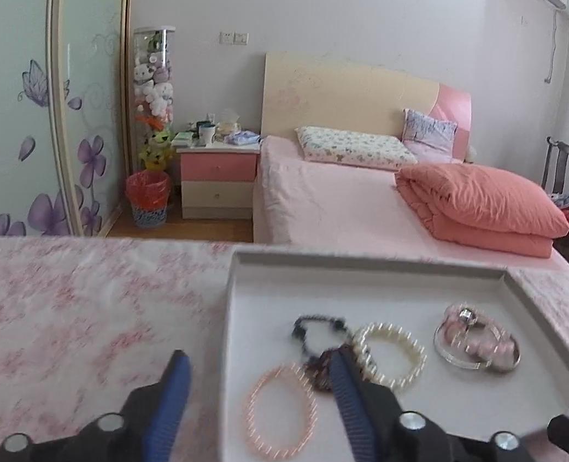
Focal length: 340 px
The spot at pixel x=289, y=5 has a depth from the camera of 1.76 m.
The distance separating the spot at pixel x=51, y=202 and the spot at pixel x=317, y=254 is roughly 1.32 m.
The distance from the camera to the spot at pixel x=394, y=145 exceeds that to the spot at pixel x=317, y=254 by 1.59 m.
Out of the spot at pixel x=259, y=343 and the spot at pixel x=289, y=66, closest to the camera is the spot at pixel x=259, y=343.
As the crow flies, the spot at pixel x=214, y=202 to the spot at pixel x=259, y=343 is 1.75 m.
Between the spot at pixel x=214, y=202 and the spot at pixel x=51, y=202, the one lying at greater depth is the spot at pixel x=214, y=202.
